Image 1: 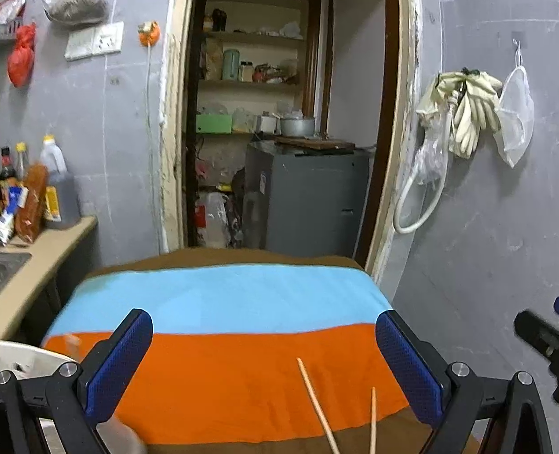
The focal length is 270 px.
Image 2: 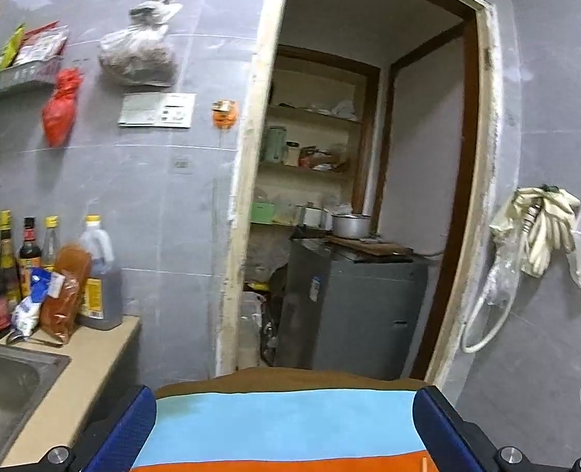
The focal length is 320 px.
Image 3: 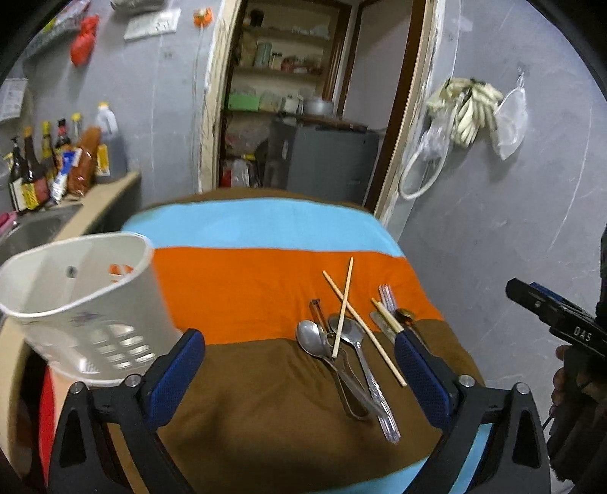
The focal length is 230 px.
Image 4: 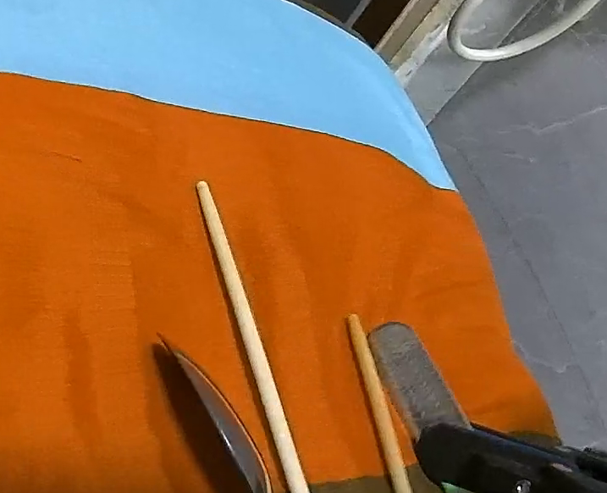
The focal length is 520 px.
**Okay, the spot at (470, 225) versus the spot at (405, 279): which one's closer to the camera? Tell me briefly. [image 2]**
Closer: the spot at (470, 225)

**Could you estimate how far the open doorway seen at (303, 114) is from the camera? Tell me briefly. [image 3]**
Depth: 1.254 m.

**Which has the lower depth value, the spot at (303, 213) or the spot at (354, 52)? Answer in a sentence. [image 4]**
Pretty sure it's the spot at (303, 213).

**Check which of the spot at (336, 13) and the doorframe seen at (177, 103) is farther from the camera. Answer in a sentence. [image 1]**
The spot at (336, 13) is further.

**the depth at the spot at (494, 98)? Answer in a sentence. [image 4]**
That's 0.797 m.

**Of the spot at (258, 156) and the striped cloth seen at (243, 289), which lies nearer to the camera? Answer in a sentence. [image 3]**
The striped cloth seen at (243, 289) is nearer the lens.

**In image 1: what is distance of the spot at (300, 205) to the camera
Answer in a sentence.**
The camera is 1.192 m from the spot at (300, 205).

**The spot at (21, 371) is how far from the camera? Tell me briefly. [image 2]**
About 0.382 m.

